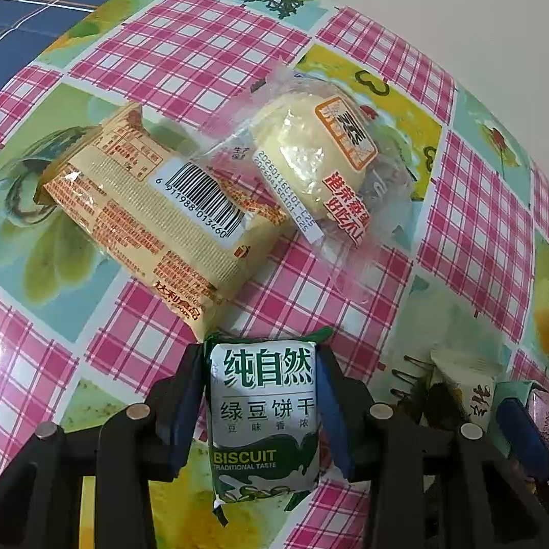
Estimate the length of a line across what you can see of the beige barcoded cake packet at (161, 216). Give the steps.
Real size ≈ 4.8 cm
Edge pixels: (119, 261), (205, 170)
Size in pixels = √((205 − 119)² + (261 − 170)²) = 125 px
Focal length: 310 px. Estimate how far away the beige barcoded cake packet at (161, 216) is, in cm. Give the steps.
Distance from the camera = focal length × real size ÷ size in pixels = 310 × 4.8 ÷ 125 = 11.9 cm
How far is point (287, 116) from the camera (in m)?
0.11
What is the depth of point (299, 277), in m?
0.14
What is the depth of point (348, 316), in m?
0.15
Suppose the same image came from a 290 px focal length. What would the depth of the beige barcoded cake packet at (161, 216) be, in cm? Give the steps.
Distance from the camera = focal length × real size ÷ size in pixels = 290 × 4.8 ÷ 125 = 11.1 cm
